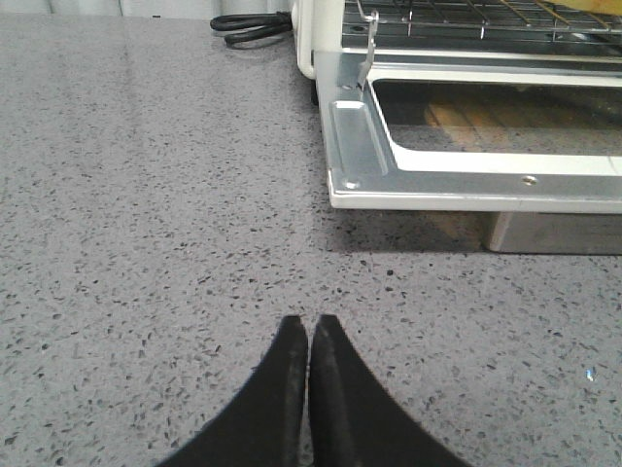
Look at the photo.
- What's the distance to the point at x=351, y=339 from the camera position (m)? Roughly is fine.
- 0.17 m
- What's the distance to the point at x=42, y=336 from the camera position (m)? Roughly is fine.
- 0.17 m
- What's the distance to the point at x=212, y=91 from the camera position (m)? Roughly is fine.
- 0.36 m
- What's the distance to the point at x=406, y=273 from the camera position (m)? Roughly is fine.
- 0.20 m
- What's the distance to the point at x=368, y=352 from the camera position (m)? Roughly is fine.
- 0.17 m
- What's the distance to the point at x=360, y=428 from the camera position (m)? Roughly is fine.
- 0.07 m
